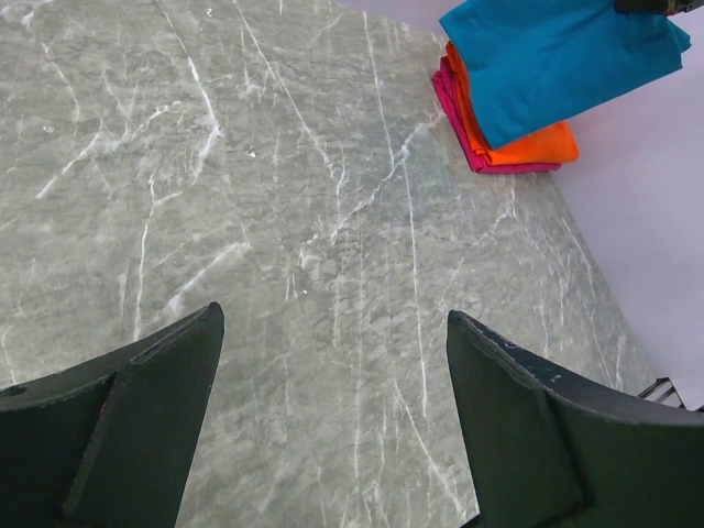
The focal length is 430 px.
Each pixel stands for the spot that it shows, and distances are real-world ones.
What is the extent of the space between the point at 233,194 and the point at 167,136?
8.1 cm

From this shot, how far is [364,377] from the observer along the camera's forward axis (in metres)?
0.416

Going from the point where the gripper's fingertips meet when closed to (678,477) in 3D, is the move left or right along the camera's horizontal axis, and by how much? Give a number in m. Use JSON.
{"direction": "right", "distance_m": 0.043}

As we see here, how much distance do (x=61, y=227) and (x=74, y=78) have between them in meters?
0.151

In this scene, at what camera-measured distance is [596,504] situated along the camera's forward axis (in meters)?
0.063

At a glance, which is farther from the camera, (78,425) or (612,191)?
(612,191)

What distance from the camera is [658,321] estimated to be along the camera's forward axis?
71.7 cm

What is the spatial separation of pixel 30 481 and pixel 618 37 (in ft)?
2.066

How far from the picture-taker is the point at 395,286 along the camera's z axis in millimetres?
484

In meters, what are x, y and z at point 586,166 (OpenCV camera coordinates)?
(0.428, -0.181, 0.773)

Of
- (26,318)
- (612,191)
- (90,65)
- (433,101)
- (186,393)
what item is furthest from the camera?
(612,191)

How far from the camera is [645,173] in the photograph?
70.5 centimetres

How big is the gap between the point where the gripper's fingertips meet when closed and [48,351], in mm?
251

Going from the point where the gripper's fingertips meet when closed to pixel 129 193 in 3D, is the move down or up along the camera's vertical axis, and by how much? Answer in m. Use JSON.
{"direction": "up", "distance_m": 0.081}

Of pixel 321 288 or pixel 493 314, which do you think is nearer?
pixel 321 288

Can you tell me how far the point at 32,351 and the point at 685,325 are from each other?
86.1 cm

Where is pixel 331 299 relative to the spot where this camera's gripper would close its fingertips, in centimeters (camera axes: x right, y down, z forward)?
(-1.3, 1.5, 28.3)

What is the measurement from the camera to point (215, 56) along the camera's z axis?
48.2 cm

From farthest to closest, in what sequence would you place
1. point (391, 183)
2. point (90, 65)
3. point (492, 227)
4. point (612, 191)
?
point (612, 191) → point (492, 227) → point (391, 183) → point (90, 65)

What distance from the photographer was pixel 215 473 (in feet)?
1.037

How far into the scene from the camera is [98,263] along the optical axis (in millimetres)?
332

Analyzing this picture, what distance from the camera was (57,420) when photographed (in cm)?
6.7

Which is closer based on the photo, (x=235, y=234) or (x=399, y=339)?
(x=235, y=234)

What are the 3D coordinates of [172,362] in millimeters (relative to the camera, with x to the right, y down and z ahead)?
(-45, 24, 108)

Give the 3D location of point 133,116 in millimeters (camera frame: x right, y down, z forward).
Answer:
(-202, -141, 399)

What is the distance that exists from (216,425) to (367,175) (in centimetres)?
33.6

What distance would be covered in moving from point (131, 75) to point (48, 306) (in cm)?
24.2
